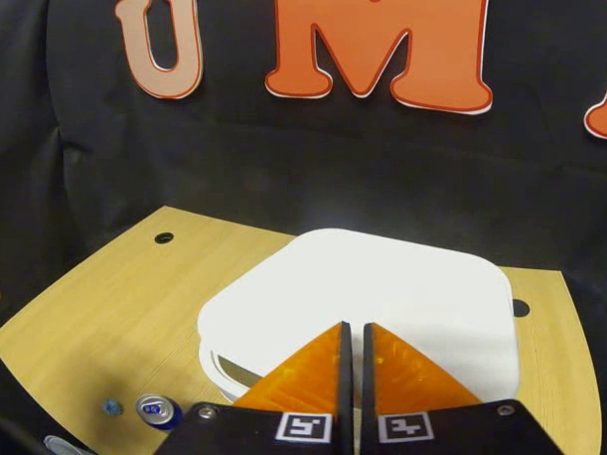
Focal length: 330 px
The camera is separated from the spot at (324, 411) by 87 mm.
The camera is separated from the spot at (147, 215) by 887 mm.
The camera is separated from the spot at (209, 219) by 840 mm.
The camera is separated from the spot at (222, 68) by 508 mm.
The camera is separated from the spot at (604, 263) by 461 mm.
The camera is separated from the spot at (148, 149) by 757 mm.
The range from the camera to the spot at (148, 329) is 509 mm.
